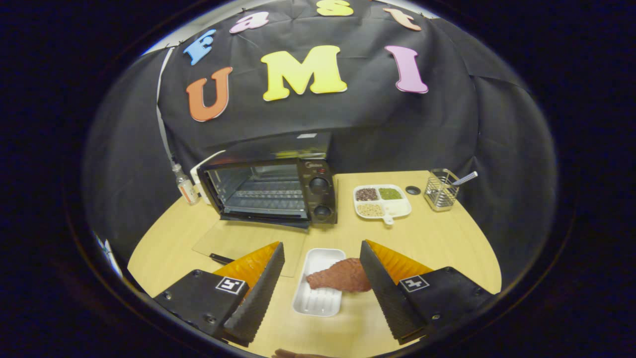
What distance separates the point at (213,229) from the camera?

367 millimeters.

what depth is the point at (247,203) at

404 millimeters.

Answer this for the image: the point at (289,106) closer to the camera than the point at (289,152)? Yes or no?

No.

Of the two, the point at (204,268) and the point at (432,152), which one is farther back?

The point at (432,152).

